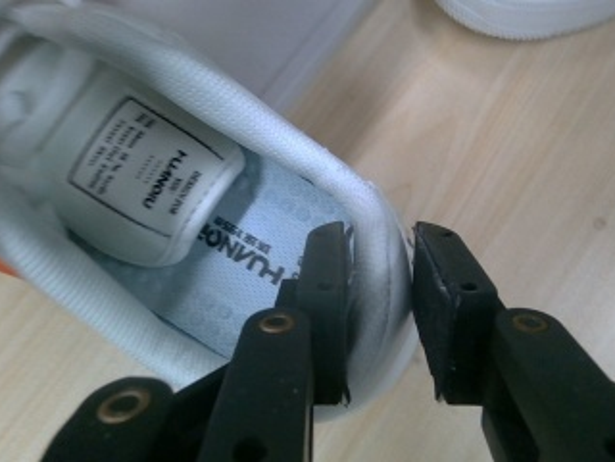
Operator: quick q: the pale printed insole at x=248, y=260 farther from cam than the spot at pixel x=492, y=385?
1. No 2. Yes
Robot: 2.
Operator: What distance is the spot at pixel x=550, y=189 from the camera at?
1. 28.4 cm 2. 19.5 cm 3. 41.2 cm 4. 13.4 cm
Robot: 2.
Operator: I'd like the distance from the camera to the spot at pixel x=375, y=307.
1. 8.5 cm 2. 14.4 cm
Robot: 1.
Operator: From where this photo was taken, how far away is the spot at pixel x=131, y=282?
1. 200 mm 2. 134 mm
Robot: 2.
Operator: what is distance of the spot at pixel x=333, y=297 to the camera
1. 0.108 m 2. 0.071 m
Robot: 2.
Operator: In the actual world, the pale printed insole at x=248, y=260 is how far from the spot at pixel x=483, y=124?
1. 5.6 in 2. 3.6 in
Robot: 1.
